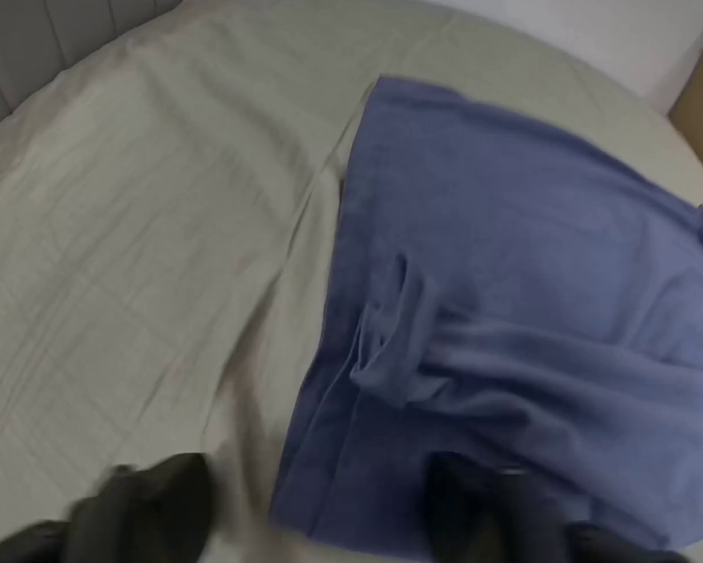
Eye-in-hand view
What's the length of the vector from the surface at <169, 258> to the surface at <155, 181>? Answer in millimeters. Around 55 mm
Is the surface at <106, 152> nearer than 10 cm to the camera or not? No
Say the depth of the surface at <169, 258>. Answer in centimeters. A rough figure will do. Around 14 cm
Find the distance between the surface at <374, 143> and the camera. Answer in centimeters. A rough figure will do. Around 22 cm
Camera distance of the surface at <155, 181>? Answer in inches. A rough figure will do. Around 6 in
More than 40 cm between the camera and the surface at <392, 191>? No
